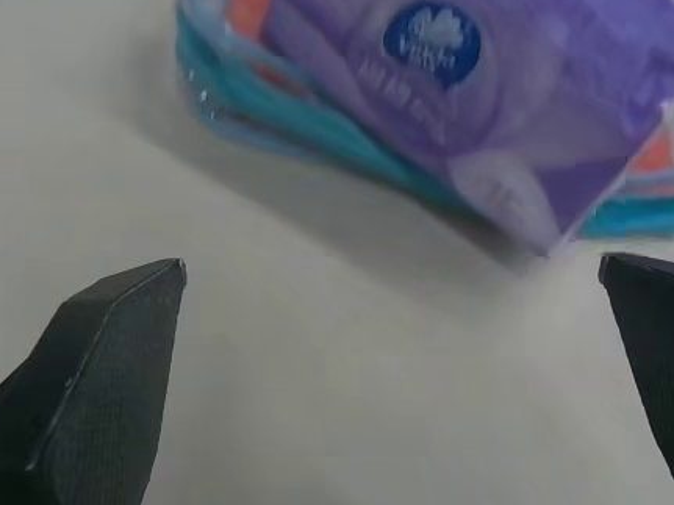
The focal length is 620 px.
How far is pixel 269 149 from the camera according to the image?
203mm

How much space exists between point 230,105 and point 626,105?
0.126m

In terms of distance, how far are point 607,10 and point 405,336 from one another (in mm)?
96

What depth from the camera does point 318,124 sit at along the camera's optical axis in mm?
203

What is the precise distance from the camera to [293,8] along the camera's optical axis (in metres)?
0.188

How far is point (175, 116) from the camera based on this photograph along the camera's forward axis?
0.205 metres

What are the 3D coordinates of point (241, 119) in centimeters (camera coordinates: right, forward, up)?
(-3.3, 21.1, 4.6)

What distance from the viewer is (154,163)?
189mm

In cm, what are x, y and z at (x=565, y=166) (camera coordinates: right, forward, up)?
(6.0, 16.4, 2.3)

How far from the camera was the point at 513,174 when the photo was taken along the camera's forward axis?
17.3 cm

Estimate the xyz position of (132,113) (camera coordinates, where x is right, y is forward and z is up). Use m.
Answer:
(-0.068, 0.201, 0.046)

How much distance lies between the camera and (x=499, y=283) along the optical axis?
0.184 m

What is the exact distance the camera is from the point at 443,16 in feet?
0.535

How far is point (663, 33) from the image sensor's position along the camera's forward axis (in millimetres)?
151

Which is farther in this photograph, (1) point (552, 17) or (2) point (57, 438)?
(1) point (552, 17)

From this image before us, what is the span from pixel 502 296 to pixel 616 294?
8.0cm

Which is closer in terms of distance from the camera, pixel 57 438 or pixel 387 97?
pixel 57 438

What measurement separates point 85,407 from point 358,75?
0.144m

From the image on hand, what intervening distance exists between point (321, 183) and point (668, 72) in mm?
101

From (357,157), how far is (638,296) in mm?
123
